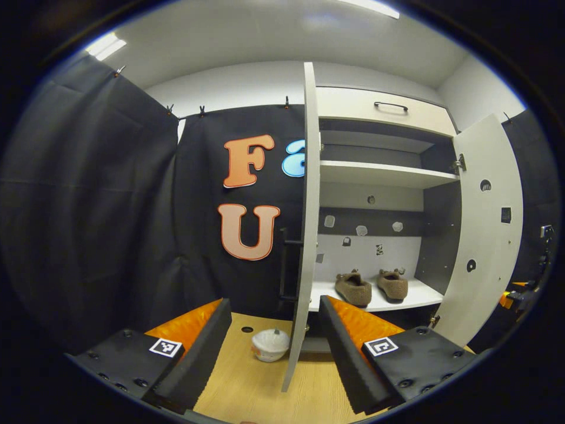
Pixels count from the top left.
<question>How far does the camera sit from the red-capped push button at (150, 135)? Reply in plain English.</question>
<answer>I'd need a view that shows the red-capped push button, and this one doesn't.</answer>
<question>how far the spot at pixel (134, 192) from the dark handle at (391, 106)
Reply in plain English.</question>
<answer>1199mm or so.</answer>
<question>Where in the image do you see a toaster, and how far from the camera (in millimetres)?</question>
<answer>There isn't a toaster in this view.</answer>
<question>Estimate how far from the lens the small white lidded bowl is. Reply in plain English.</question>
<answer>About 536mm from the camera.</answer>
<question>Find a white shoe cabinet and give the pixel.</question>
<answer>(381, 174)</answer>
